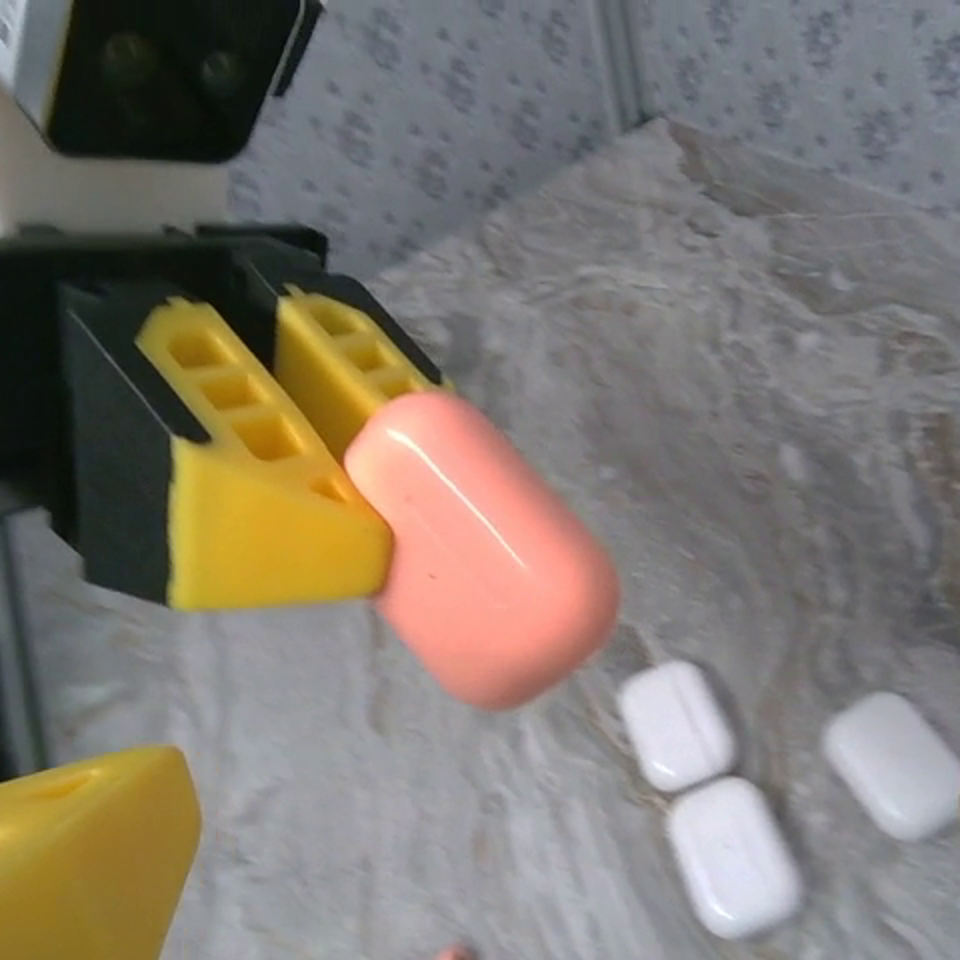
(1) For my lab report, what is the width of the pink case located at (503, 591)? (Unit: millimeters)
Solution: Close to 40 millimeters.
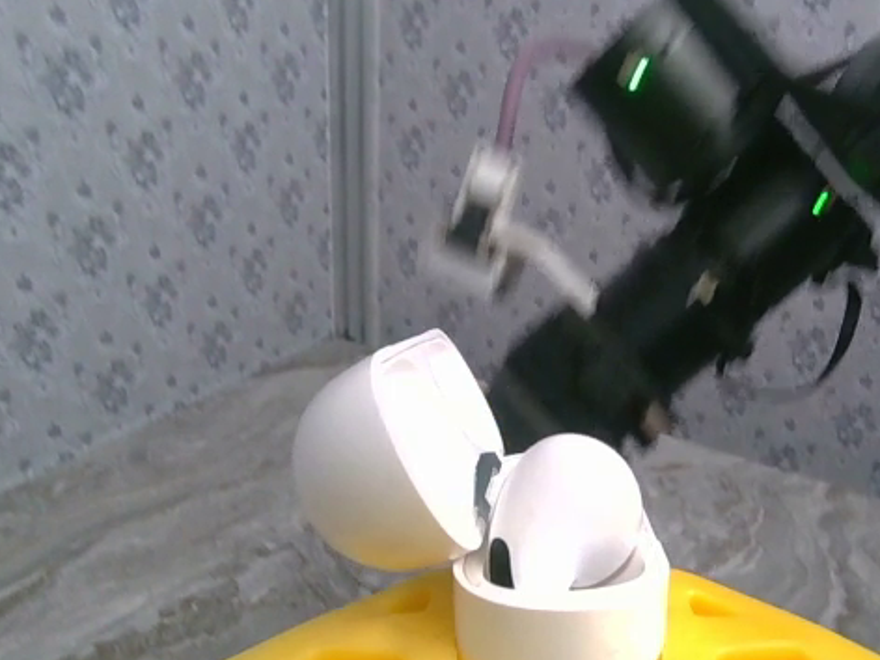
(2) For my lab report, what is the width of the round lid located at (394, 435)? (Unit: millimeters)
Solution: Close to 20 millimeters.
